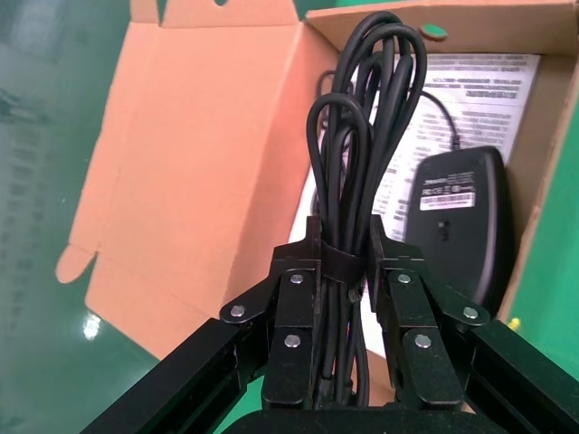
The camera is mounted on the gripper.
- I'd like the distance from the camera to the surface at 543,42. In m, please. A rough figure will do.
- The camera is 0.21 meters from the surface at 543,42.
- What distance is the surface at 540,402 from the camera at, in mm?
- Its depth is about 78 millimeters.
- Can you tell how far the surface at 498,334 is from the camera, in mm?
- About 93 millimeters.
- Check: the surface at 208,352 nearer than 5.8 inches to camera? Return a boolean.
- True
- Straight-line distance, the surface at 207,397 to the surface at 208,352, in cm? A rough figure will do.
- They're about 1 centimeter apart.
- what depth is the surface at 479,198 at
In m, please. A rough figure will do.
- 0.21 meters, roughly.
